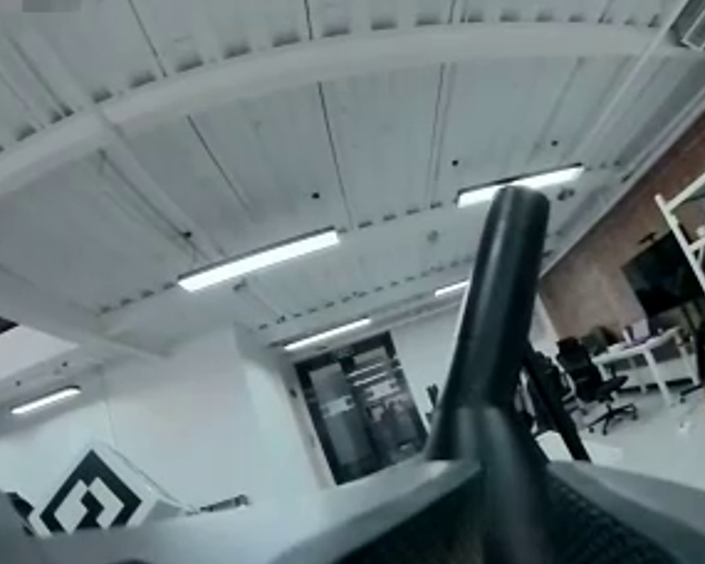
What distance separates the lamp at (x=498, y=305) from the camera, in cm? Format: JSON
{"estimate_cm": 15}
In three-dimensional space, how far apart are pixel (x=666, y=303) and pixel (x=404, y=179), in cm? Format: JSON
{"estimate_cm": 285}
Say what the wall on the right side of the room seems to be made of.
It seems to be made of reddish-brown brick.
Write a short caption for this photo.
Tilted view of a white-ceilinged office
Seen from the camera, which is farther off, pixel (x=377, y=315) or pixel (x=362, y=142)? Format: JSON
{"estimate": "pixel (x=377, y=315)"}
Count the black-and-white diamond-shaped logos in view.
One logo
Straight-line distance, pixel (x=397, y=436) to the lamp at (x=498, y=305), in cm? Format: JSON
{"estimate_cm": 497}
